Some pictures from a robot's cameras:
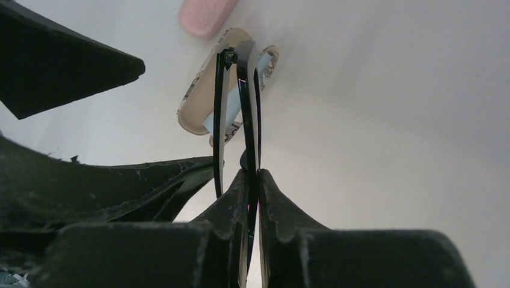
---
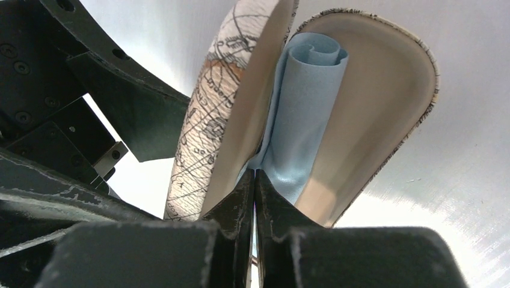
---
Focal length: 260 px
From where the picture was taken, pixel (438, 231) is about 12.1 centimeters away.
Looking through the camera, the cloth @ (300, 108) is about 11.1 centimeters away.
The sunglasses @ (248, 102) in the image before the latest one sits 9.6 centimeters from the camera.
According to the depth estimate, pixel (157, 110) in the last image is 14.0 centimeters from the camera.
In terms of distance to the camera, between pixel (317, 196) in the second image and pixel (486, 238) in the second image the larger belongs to pixel (317, 196) in the second image.
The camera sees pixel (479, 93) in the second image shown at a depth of 9.6 centimeters.
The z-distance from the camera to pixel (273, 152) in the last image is 12.8 centimeters.
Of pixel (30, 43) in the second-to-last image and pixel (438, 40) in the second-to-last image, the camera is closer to pixel (30, 43) in the second-to-last image.
